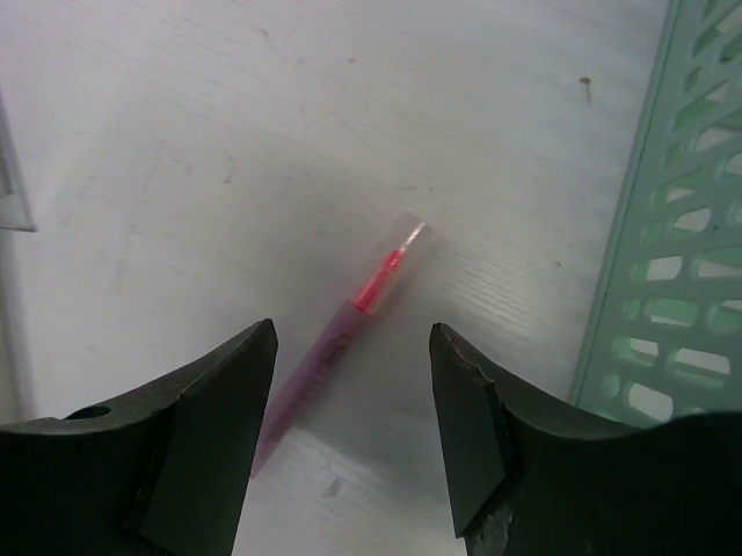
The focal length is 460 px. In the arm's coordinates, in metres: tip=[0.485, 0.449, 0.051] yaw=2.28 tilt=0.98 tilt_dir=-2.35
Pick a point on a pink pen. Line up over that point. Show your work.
Pink pen: pixel (318, 365)
Where the gripper would land: (359, 334)
Offset right in the picture ~ -0.015 m
Offset up in the picture ~ -0.012 m
Picture right, in the arm's axes = (cos(yaw), sin(yaw)) = (cos(2.28), sin(2.28)) = (-0.651, 0.759)
Picture up, in the arm's axes = (-sin(yaw), cos(yaw)) = (-0.759, -0.651)
Move = offset right * picture right + offset up * picture up = -0.015 * (-0.651, 0.759) + (-0.012) * (-0.759, -0.651) = (0.019, -0.004) m
New position = tip + move = (0.485, 0.449) + (0.019, -0.004) = (0.504, 0.445) m
Distance to move = sqrt(0.019**2 + (-0.004)**2) = 0.019 m
Lined up already (within 0.02 m)? 0.019 < 0.02, so yes
